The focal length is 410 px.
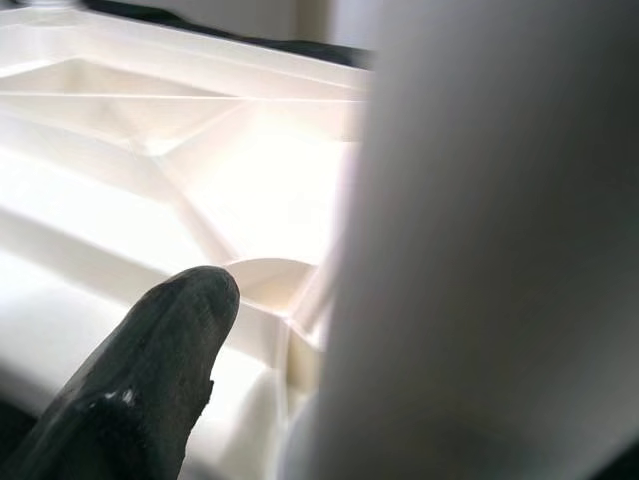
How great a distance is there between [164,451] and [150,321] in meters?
0.021

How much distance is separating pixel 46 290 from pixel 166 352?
0.111 meters

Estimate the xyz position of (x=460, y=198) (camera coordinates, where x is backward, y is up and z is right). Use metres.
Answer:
(-0.078, 0.007, 0.027)

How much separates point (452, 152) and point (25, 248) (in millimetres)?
164

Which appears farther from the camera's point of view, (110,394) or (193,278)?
(193,278)

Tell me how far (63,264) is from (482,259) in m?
0.152

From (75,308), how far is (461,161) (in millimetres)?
138

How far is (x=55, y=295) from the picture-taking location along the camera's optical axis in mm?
147

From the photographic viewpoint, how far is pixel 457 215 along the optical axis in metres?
0.078

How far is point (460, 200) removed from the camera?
0.078m

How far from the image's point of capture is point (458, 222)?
0.257 feet

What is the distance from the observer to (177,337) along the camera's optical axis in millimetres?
69

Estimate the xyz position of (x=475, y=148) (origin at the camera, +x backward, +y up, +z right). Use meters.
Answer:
(-0.083, 0.018, 0.032)

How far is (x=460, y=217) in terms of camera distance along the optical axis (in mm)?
78

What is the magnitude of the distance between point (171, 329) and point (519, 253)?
63 mm

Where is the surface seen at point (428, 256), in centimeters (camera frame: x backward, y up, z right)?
(-8.2, -0.4, 2.2)

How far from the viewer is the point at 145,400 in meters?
0.060

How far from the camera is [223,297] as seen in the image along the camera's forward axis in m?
0.081

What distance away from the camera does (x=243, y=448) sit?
103 mm

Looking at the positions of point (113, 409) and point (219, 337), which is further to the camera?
point (219, 337)
